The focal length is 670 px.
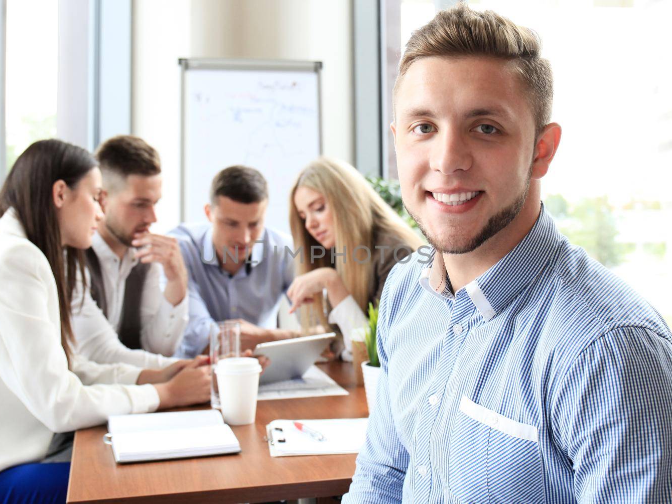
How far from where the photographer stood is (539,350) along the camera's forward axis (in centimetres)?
86

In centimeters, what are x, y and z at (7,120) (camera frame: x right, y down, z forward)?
(-146, -58, 293)

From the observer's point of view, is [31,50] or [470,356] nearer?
[470,356]

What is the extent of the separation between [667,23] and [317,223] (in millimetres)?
1383

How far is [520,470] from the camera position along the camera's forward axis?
0.86 m

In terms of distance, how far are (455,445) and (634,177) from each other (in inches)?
72.4

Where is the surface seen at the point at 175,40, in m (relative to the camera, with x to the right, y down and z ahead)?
(-0.94, -1.23, 3.88)

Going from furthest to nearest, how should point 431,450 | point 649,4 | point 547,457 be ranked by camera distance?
point 649,4 → point 431,450 → point 547,457

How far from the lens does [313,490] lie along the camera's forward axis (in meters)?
1.20

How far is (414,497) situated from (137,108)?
10.8 feet

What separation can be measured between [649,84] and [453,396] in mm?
1845

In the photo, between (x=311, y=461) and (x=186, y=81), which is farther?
(x=186, y=81)

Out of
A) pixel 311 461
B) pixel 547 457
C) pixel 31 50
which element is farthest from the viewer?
pixel 31 50

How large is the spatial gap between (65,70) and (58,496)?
8.29 feet

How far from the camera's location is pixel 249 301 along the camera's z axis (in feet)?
10.3

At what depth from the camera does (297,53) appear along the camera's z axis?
13.2 ft

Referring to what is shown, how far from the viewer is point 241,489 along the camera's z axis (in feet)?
3.76

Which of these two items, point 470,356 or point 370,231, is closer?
point 470,356

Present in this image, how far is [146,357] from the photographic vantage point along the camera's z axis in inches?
82.6

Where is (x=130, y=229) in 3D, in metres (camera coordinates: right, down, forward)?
(-0.82, -0.09, 2.65)

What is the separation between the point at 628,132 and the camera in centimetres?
247

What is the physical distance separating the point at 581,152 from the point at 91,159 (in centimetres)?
182

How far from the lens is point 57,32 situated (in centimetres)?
342
